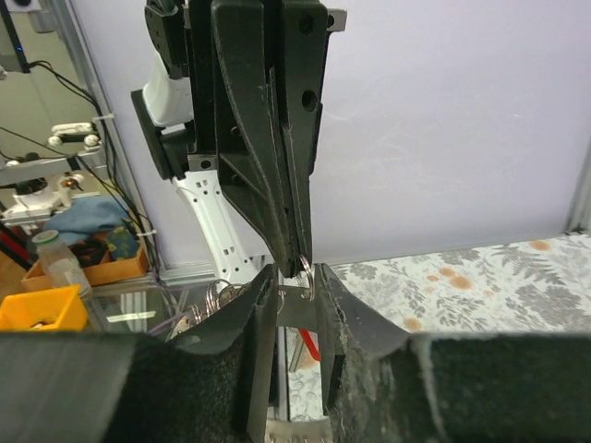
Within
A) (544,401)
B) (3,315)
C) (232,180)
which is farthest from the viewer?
(3,315)

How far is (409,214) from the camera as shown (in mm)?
854

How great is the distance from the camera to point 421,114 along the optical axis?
29.18 inches

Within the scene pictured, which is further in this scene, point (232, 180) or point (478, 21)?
point (478, 21)

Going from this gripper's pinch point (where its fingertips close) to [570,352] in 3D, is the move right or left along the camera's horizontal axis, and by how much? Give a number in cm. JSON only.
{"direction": "right", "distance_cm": 2.6}

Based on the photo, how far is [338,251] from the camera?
2.933 feet

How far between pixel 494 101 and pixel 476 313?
1.414 ft

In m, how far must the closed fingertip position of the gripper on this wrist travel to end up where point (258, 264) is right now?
0.721

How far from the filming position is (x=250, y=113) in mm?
165

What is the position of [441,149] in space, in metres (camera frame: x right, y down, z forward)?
(0.310, -0.164, 0.781)

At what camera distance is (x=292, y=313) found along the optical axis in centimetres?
16.6

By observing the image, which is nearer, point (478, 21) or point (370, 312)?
point (370, 312)

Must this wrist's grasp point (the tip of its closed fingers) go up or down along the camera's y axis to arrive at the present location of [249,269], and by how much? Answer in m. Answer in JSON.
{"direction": "down", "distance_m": 0.047}

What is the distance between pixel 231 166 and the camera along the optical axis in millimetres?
196

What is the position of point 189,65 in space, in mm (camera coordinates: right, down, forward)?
(-55, -82, 183)

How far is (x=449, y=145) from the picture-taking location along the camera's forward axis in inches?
30.58

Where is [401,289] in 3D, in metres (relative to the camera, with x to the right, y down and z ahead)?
(0.207, 0.128, 0.729)

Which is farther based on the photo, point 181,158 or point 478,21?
point 478,21

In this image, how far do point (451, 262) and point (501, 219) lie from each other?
8.15 inches

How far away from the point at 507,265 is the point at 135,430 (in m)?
0.860

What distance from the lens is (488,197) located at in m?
0.843

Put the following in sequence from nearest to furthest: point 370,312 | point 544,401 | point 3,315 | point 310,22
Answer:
point 544,401, point 370,312, point 310,22, point 3,315

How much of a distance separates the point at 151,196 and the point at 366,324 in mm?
786

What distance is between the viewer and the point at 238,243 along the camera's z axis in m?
0.535

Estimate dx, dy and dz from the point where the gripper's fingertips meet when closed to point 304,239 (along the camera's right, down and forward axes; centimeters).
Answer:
(0.3, -1.2, 1.7)

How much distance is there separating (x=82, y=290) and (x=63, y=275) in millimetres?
53

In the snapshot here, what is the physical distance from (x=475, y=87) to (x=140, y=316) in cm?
82.5
